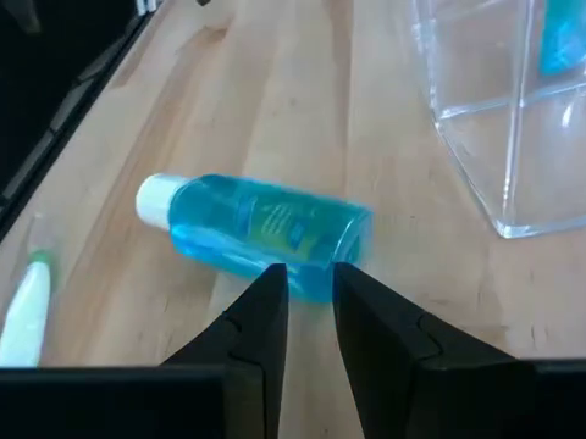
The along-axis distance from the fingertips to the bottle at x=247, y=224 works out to 17 millimeters.
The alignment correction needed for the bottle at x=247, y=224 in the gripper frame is 20 millimeters left and 11 millimeters up.
